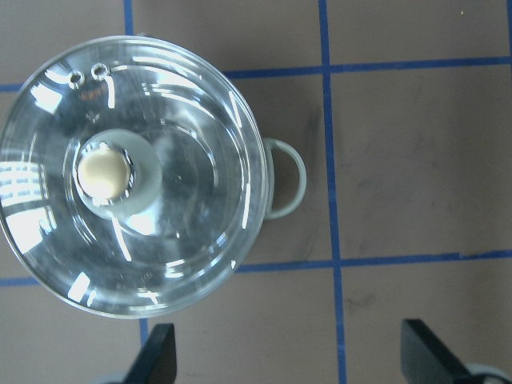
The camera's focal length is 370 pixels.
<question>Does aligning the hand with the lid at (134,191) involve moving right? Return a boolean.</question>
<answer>false</answer>
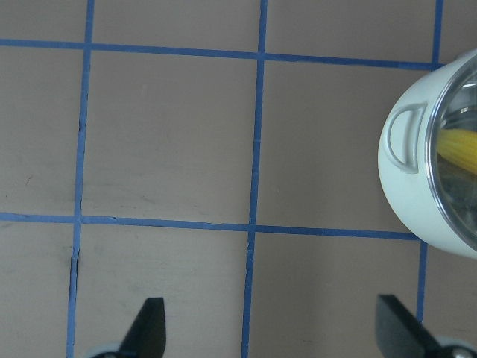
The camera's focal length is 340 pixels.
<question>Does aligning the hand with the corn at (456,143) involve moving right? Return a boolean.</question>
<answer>true</answer>
